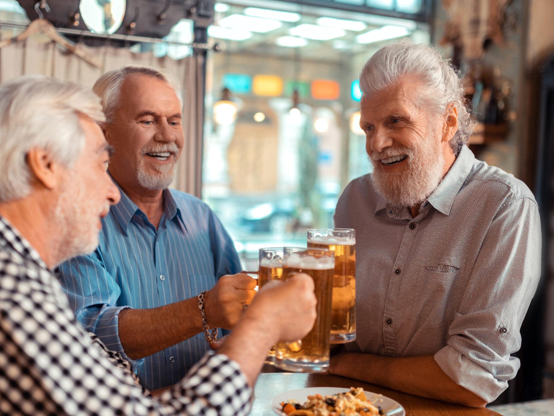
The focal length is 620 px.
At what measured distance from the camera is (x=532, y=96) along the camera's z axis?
194 inches

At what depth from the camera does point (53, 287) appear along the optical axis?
1.03 meters

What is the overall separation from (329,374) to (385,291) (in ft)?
1.02

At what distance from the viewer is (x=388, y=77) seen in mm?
1878

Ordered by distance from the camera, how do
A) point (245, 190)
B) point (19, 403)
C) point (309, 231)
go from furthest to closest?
point (245, 190), point (309, 231), point (19, 403)

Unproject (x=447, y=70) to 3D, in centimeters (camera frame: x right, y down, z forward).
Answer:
(53, -43, 198)

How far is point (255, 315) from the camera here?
3.67ft

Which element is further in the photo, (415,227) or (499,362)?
(415,227)

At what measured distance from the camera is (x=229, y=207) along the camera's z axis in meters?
8.30

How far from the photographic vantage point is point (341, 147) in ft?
25.0

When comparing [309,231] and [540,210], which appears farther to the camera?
[540,210]

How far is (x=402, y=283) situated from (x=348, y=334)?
1.52 feet

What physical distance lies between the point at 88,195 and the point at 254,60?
6.98 m

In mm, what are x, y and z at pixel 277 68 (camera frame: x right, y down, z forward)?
(-3, -1784, 7963)

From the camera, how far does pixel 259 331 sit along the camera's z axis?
1.11 meters

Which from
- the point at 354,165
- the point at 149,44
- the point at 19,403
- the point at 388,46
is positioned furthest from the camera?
the point at 354,165

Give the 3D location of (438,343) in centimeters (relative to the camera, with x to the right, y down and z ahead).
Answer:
(47, 39, 181)

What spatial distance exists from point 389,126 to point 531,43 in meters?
3.61

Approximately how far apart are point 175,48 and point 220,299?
343 centimetres

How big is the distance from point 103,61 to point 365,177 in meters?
2.32

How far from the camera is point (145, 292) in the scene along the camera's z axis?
6.76ft

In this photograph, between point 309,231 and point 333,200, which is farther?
point 333,200

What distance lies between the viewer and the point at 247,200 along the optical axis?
8.76m
